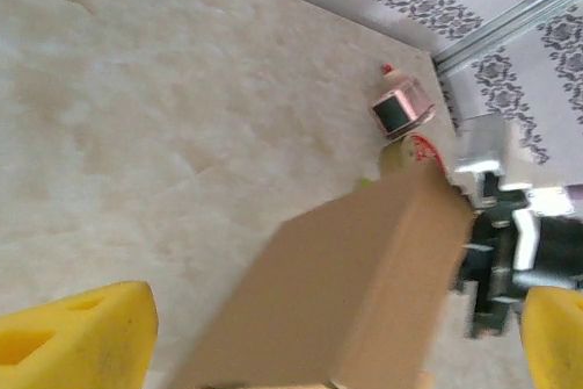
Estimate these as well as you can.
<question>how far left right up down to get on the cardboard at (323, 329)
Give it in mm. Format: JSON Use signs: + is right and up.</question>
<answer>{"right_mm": -6, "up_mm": -90}</answer>
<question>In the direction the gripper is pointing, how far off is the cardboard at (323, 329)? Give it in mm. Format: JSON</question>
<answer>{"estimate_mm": 74}</answer>
